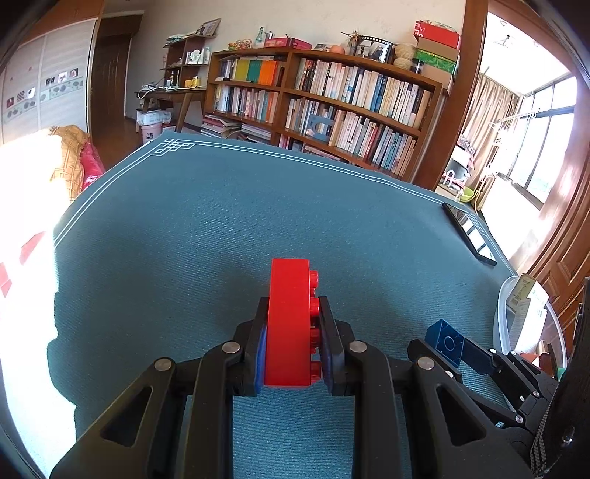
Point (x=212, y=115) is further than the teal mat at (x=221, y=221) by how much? 125.8 centimeters
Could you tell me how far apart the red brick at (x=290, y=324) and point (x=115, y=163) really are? 256.9 centimeters
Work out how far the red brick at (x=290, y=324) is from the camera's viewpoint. 9.5 centimeters
